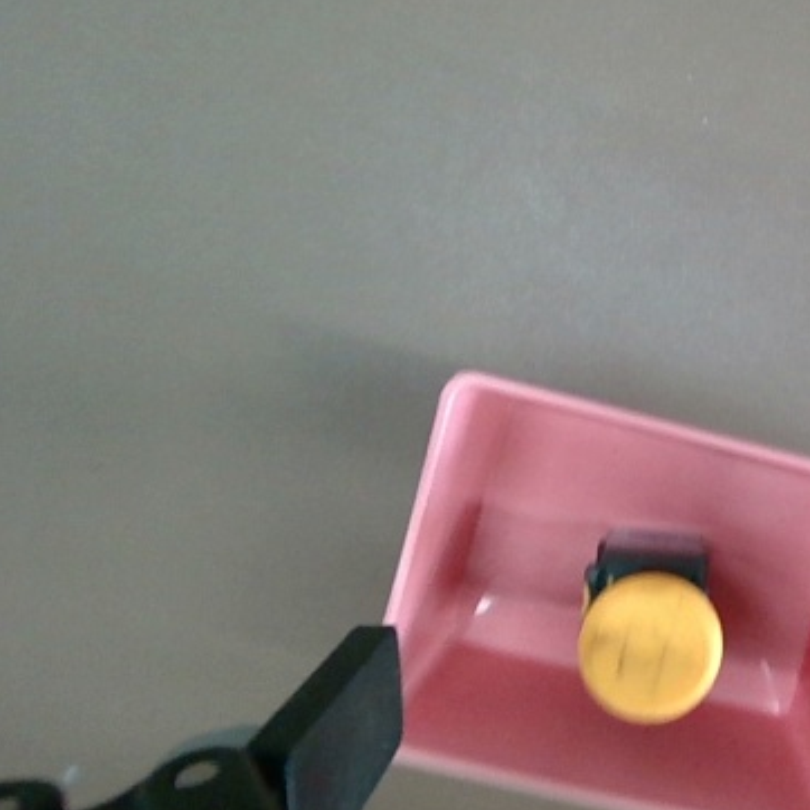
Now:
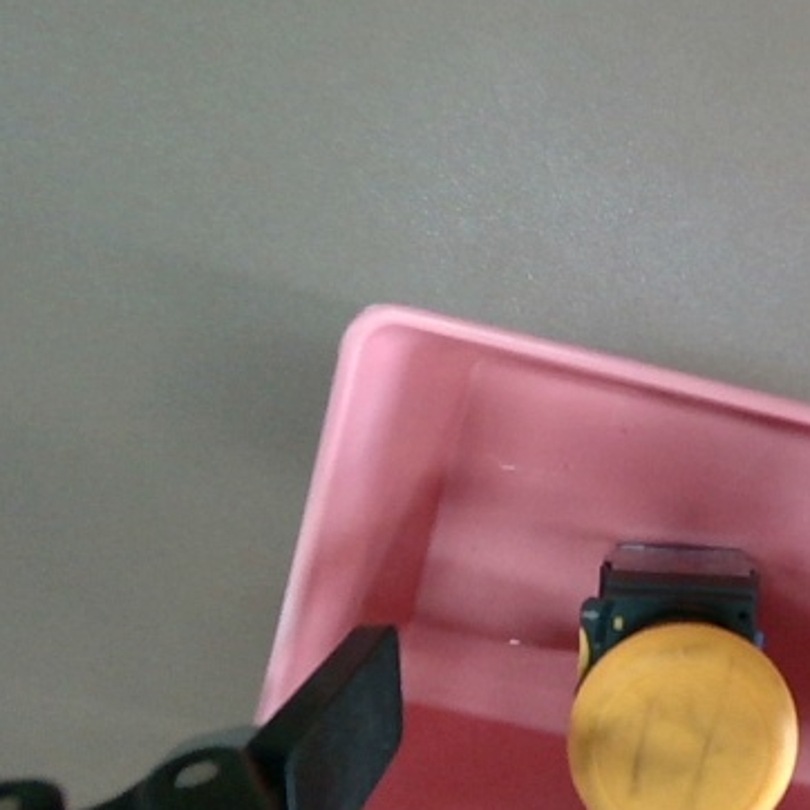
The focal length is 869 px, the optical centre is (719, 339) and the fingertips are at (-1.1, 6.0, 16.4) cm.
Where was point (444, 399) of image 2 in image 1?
[495, 429]
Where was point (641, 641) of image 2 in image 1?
[625, 583]
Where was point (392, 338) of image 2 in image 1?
[470, 393]
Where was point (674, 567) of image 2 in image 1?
[649, 544]
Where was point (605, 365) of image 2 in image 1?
[610, 414]
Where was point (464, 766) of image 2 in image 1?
[502, 680]
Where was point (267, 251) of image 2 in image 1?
[363, 318]
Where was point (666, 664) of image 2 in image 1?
[640, 598]
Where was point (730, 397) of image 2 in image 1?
[694, 434]
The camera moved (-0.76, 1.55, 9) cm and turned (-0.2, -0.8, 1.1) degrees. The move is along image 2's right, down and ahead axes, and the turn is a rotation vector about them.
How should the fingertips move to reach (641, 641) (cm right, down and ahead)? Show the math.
In image 1: (625, 583)
Lens distortion: small
With the camera's turn undone = (625, 583) rotated by (0.2, 0.8, -1.1) degrees = (642, 581)
Parallax in y = 581 - 641 = -60 px
Pixels from centre = 581 - 339 = 242 px
Depth = (focal length * move down - pixels from centre * move ahead) / parallax = (869 * 1.55 - 242 * 9) / (-60) = (1346.95 - 2178) / (-60) = -831.05 / (-60) = 13.9 cm
Right of the camera = (x - centre x) * depth / focal length = (641 - 719) * 13.9 / 869 = -1.2 cm
Down from the camera = (y - centre y) * depth / focal length = (641 - 339) * 13.9 / 869 = 4.8 cm
From the fingertips = (right, down, depth) - fingertips = (-1.2, 4.8, 13.9) - (-1.1, 6.0, 16.4) = (-0.1, -1.2, -2.5) cm
Between the fingers? maybe
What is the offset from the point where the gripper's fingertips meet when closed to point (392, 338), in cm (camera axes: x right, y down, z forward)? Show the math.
In image 1: (470, 393)
Lens distortion: small
With the camera's turn undone = (470, 393) rotated by (0.2, 0.8, -1.1) degrees = (484, 394)
Parallax in x = 484 - 392 = 92 px
Pixels from centre = 484 - 719 = -235 px
Depth = (focal length * move right - pixels from centre * move ahead) / parallax = (869 * (-0.76) - (-235) * 9) / 92 = (-660.44 - (-2115)) / 92 = 1454.56 / 92 = 15.8 cm
Right of the camera = (x - centre x) * depth / focal length = (392 - 719) * 15.8 / 869 = -5.9 cm
Down from the camera = (y - centre y) * depth / focal length = (338 - 339) * 15.8 / 869 = 0.0 cm
From the fingertips = (right, down, depth) - fingertips = (-5.9, 0.0, 15.8) - (-1.1, 6.0, 16.4) = (-4.8, -6.0, -0.6) cm
Between the fingers? no
